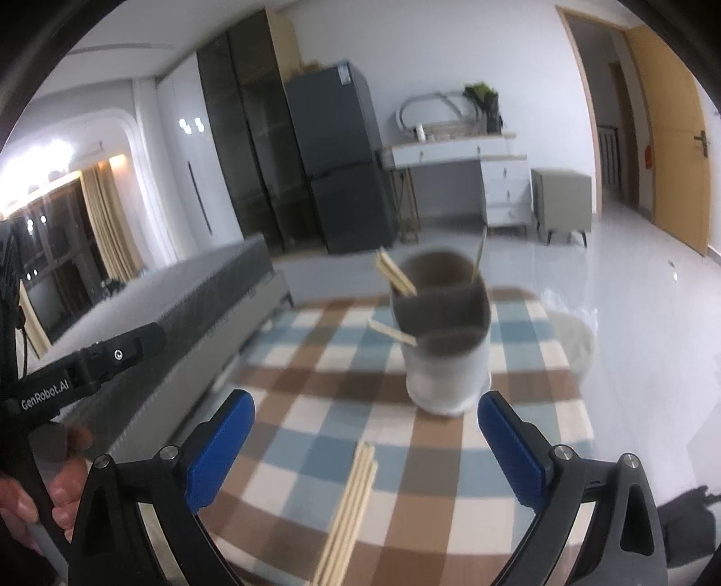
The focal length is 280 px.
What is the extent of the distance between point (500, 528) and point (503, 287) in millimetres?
478

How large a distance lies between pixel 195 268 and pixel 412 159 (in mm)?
1412

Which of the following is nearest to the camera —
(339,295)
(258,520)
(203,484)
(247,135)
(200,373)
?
(203,484)

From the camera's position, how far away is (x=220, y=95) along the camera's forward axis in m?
1.532

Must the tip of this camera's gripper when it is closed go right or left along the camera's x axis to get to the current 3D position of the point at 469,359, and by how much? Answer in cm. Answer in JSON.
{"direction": "right", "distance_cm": 10.4}

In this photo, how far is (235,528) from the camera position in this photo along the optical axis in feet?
0.746

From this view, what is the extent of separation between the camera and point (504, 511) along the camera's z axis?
199 mm

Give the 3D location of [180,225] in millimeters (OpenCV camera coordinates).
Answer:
(-1888, -885, 2243)

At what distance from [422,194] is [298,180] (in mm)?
1022

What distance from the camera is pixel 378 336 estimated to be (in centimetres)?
50.5

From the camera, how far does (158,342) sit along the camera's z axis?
4.95 inches

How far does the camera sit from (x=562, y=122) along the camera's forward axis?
1.384 m

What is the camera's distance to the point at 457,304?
0.309m

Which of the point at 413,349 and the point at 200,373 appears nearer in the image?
the point at 413,349

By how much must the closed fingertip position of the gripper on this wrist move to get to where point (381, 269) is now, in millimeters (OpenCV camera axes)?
(15, -85, 176)

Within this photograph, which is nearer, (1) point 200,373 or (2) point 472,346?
(2) point 472,346

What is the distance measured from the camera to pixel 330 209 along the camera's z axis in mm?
1844

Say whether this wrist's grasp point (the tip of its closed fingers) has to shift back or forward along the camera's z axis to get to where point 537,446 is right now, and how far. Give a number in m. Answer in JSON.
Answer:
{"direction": "back", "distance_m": 0.060}

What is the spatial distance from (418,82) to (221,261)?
193.7 cm

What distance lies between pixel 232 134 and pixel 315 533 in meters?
2.501

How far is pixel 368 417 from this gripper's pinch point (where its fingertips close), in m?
0.246

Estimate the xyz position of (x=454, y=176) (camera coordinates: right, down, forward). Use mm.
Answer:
(702, -1114, 1997)

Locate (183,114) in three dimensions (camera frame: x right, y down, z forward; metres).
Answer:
(-1.737, -1.869, 1.669)

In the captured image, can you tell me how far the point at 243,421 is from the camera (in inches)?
3.85

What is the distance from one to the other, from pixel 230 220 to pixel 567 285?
255.9 centimetres

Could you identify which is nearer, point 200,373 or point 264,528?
point 264,528

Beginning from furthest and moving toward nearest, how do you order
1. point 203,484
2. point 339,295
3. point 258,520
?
1. point 339,295
2. point 258,520
3. point 203,484
